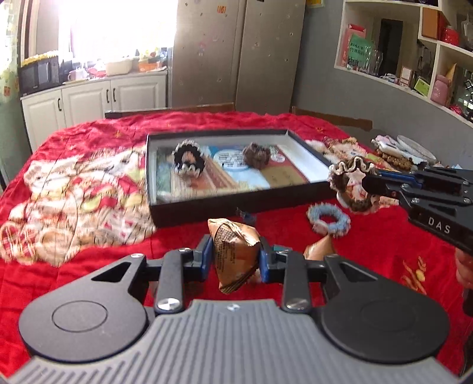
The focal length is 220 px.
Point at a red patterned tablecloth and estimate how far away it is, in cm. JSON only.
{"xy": [89, 266], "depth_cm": 19.5}
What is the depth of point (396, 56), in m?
1.535
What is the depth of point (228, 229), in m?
0.140
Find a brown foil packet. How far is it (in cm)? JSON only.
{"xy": [233, 254], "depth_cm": 12.9}
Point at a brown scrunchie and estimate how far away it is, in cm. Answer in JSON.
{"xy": [256, 155], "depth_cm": 38.4}
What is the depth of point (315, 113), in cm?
89.2
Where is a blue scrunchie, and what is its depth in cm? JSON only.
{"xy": [329, 220], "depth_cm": 30.0}
